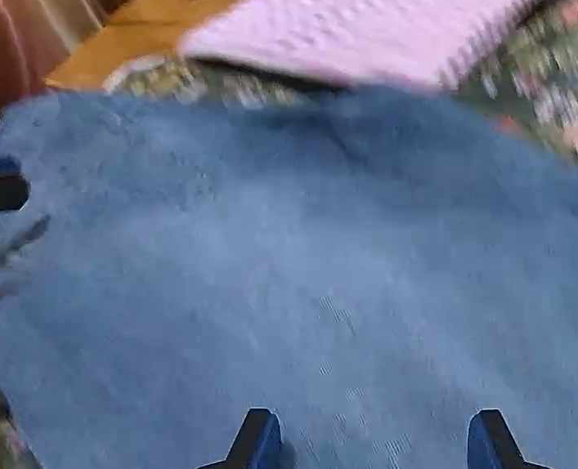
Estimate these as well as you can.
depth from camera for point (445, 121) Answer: 8.5 inches.
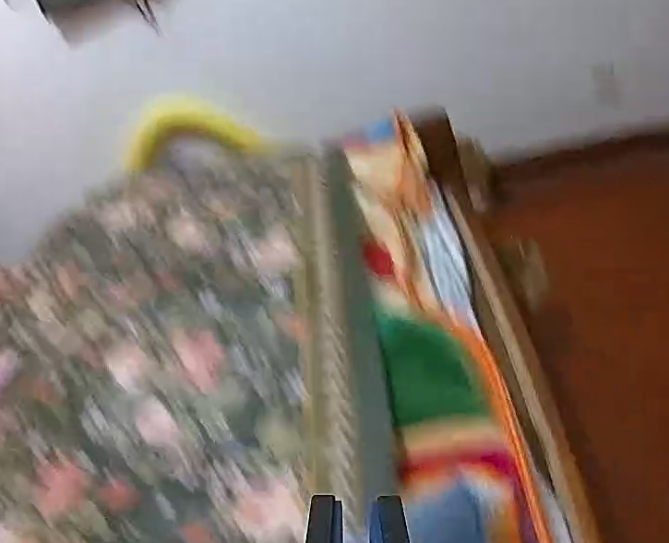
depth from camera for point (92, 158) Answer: 64.8 inches.
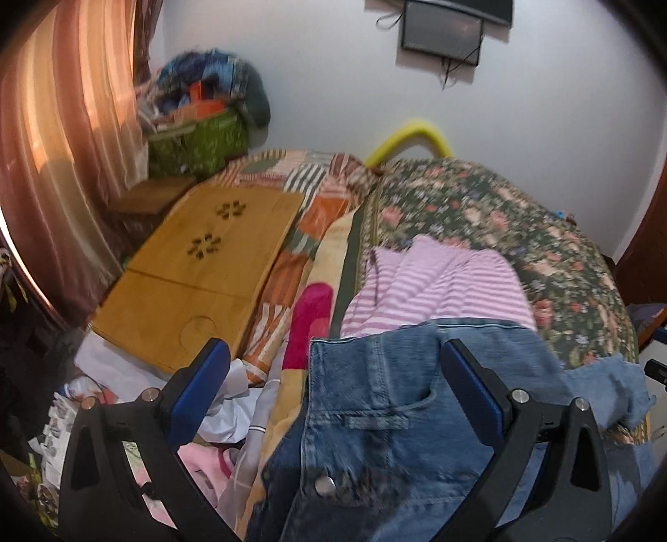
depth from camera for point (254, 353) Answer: 15.0 inches.
